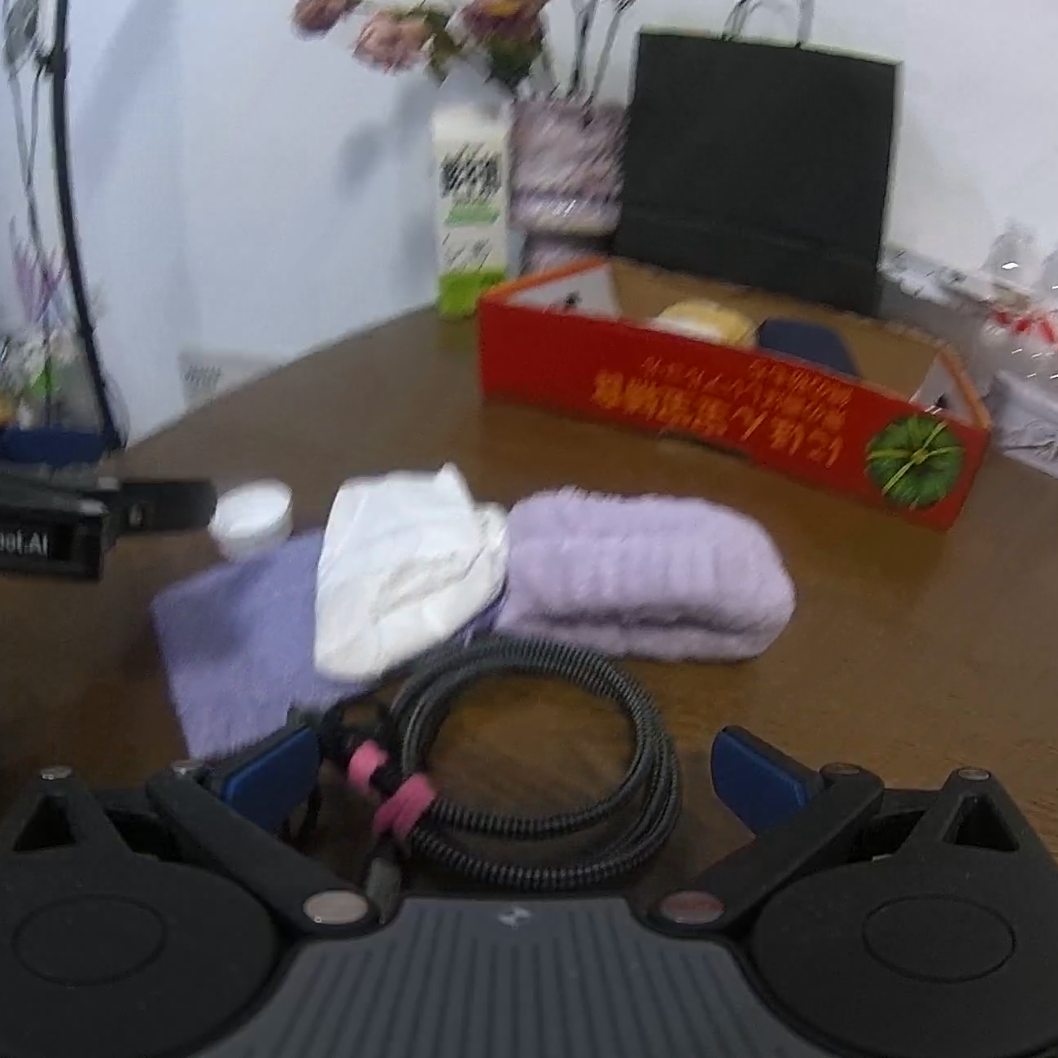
Q: If air were blown at the black paper bag seen at 757,159 from the photo's middle outward, which way would the black paper bag seen at 757,159 be pushed, left or right?
A: right B: left
A: A
Q: Was the camera aimed too far right to have the black paper bag seen at 757,159 centred?
A: no B: yes
A: A
